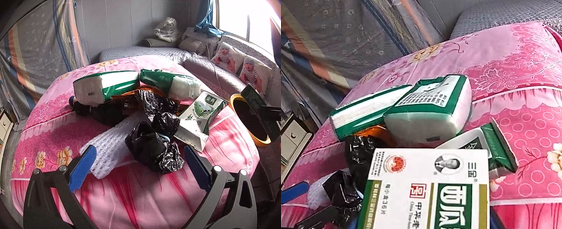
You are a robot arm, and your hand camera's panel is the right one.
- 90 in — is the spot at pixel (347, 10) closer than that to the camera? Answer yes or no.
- Yes
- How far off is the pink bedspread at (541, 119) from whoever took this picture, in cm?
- About 23.0 cm
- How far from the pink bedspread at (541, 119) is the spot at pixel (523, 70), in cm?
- About 12.9 cm
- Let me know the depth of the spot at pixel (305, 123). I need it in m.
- About 2.422 m
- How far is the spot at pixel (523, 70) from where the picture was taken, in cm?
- About 32.6 cm
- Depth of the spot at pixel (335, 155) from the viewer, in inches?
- About 17.6 in
